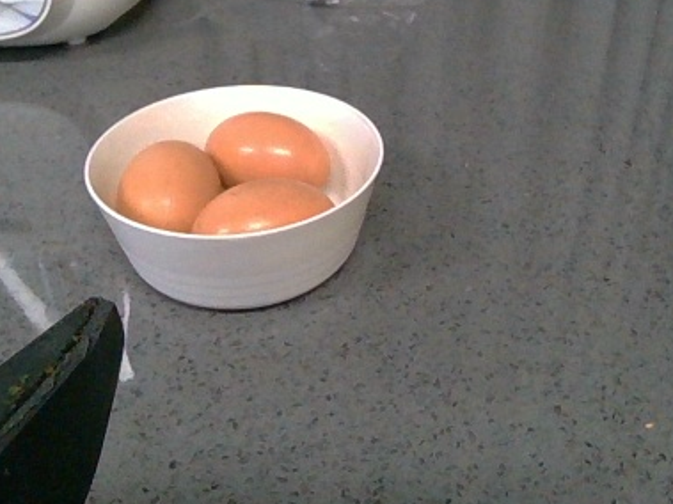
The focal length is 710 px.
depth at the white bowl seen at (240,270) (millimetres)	246
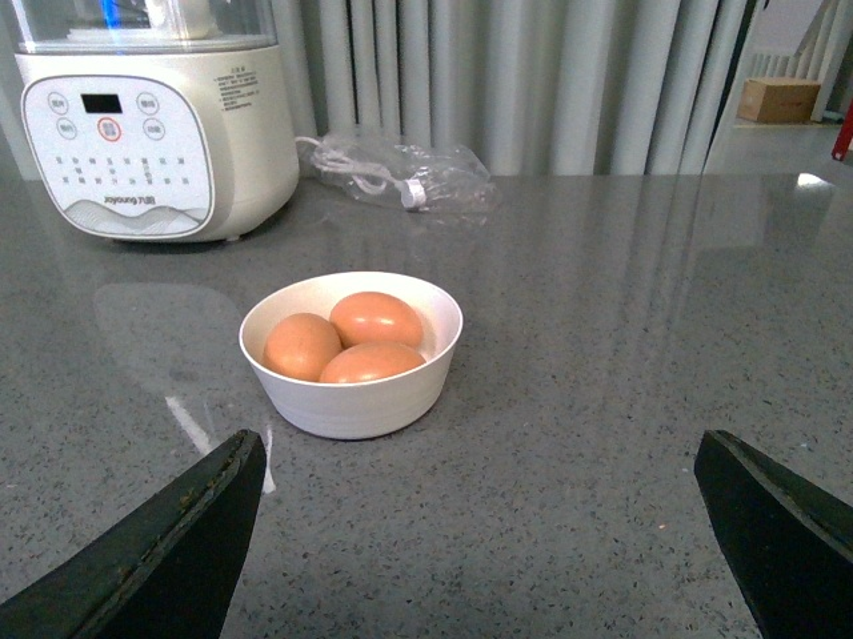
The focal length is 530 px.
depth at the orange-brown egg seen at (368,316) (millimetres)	302
